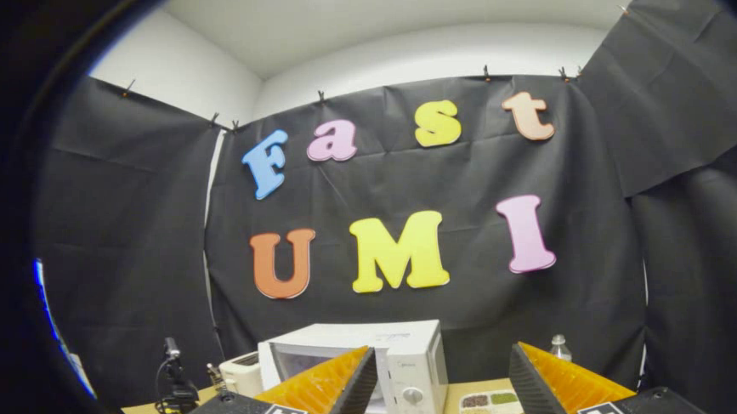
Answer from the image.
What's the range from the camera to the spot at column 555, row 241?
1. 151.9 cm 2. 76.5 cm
2.
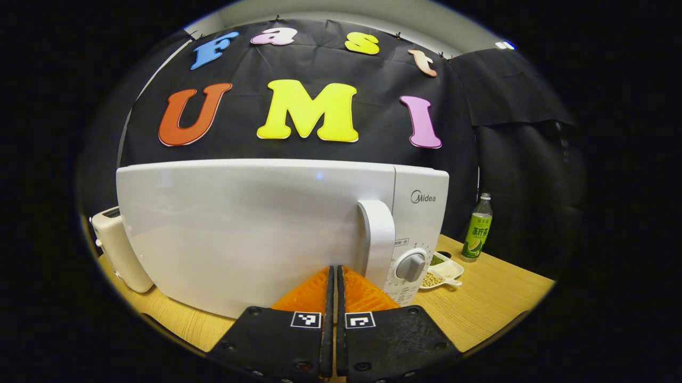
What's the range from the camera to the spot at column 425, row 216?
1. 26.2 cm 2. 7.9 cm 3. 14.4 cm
3.
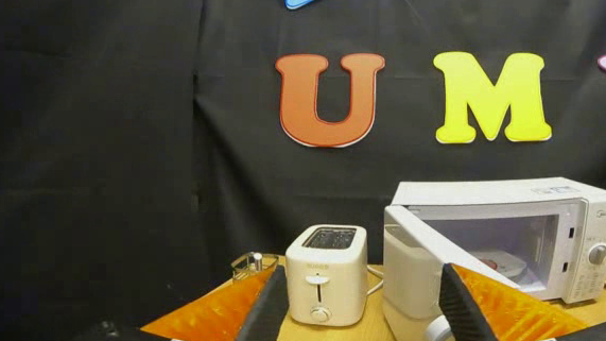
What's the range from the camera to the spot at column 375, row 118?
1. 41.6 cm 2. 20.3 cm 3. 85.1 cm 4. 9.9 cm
3.
